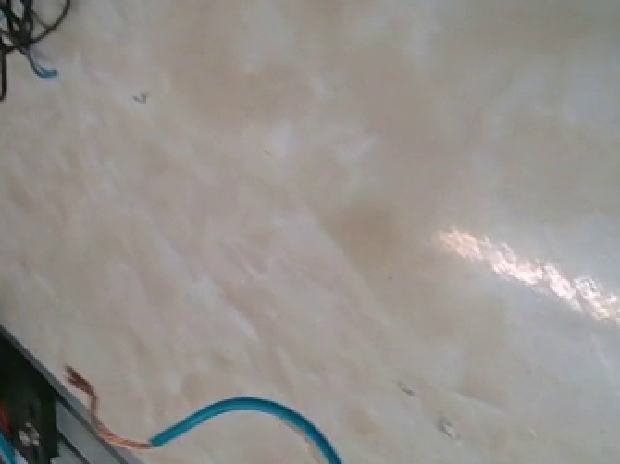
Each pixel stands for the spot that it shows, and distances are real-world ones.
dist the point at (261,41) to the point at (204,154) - 4.7 cm
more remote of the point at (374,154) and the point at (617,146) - the point at (374,154)
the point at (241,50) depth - 22.0 cm
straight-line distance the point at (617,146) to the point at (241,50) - 11.1 cm
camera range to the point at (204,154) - 24.4 cm
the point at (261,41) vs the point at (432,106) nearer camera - the point at (432,106)
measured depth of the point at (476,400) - 19.2 cm
